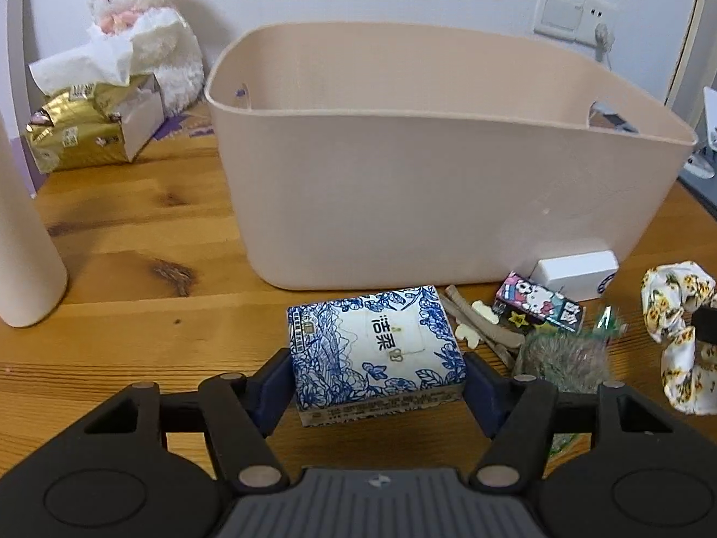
### The bin at 383,155 or the blue box at 371,354: which is more compact in the real world? Answer in JSON.
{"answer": "blue box"}

### Look at the bin at 383,155: is the white box at 579,277 to its left or its right in the photo? Answer in JSON.
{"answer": "right"}

### Horizontal position check: is the white box at 579,277 right or left of the blue box at 371,354 in the image? Answer in JSON.
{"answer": "right"}

### Along the camera's depth axis, is the blue box at 371,354 farther or closer than the white box at 579,277? Answer in JSON.
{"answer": "closer"}

### which way does the bin at 383,155 move in the image to get to the blue box at 371,354, up or down? Answer in JSON.
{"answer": "down"}

